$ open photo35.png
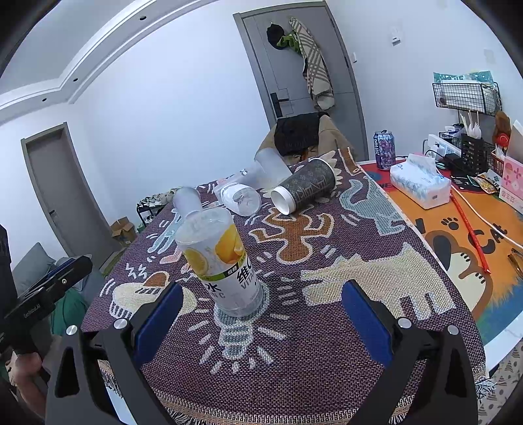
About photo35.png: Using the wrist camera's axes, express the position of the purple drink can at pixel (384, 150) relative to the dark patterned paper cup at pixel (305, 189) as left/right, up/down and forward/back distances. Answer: 264 mm right, 142 mm up and 65 mm forward
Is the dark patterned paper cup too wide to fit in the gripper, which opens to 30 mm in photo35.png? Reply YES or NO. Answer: YES
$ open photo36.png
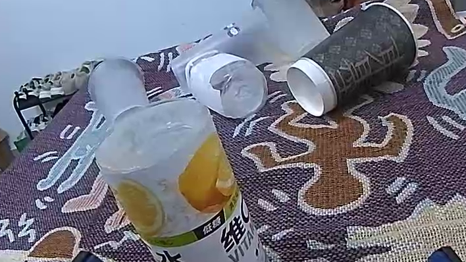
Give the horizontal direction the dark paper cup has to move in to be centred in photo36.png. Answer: left
